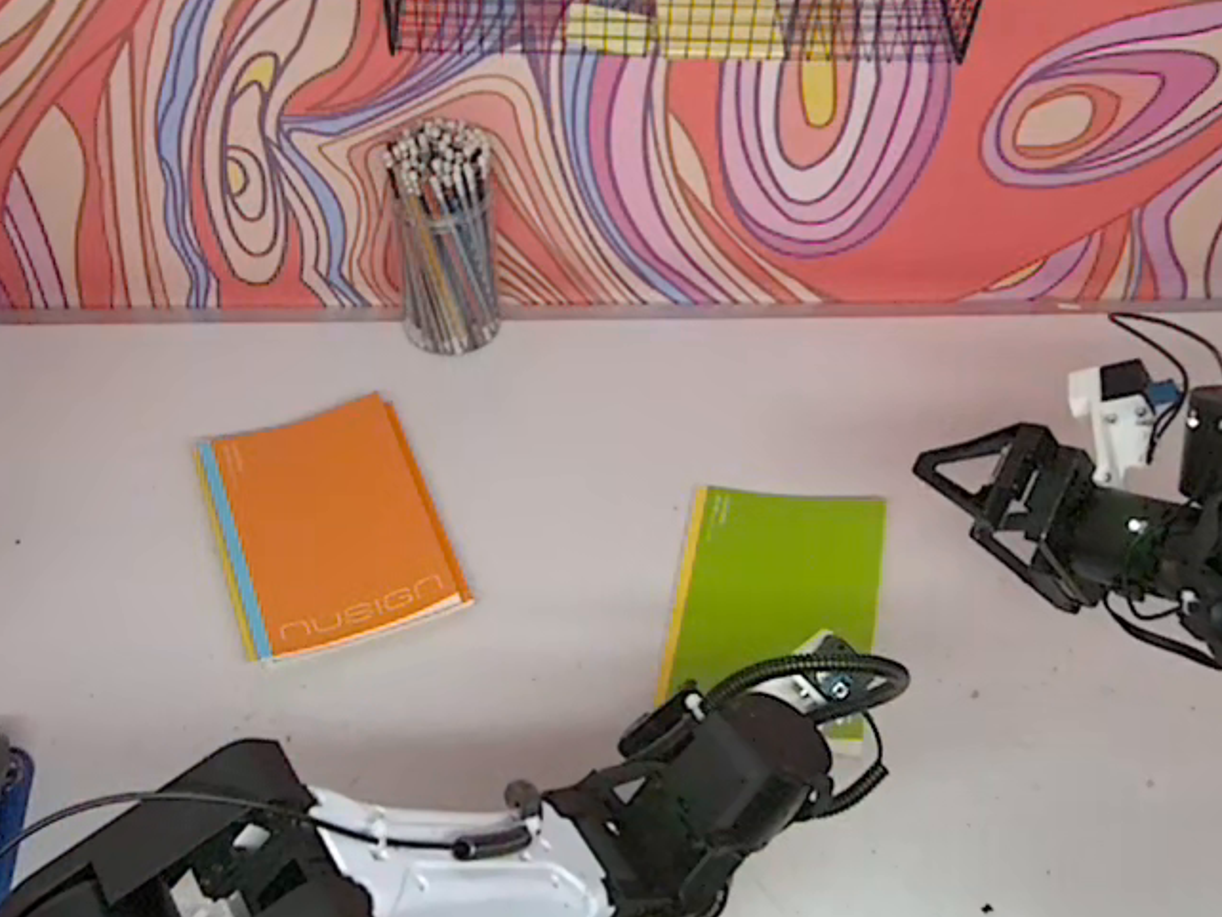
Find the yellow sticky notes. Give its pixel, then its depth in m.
(723, 23), 0.841 m
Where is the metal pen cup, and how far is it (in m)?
(448, 210), 1.090 m
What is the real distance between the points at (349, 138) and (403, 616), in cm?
39.7
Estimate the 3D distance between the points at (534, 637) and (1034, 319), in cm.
57.2
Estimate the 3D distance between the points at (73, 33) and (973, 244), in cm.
75.2
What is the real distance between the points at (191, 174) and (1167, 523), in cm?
79.1
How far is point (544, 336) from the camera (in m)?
1.23
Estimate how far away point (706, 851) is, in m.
0.68
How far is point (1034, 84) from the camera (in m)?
1.10
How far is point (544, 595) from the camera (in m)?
1.03
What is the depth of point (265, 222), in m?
1.18
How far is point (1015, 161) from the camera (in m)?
1.16
